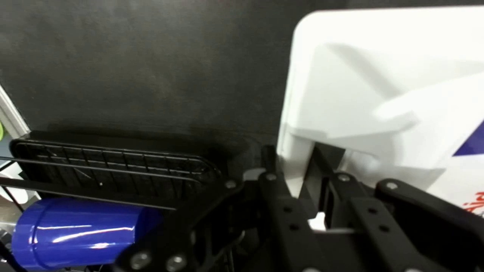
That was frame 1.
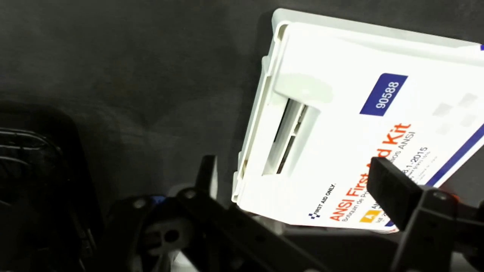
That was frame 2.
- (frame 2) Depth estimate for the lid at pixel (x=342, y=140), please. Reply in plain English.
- That's 23.7 cm.
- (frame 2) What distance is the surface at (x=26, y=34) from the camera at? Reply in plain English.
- Somewhere near 24.5 cm.
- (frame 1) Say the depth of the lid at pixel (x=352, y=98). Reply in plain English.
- Around 11.6 cm.
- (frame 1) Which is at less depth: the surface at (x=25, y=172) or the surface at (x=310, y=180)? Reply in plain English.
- The surface at (x=310, y=180), I think.
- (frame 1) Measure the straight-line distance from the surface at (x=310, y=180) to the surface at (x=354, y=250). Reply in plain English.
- About 7.4 cm.
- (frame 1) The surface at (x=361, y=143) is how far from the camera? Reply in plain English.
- 13.0 cm.
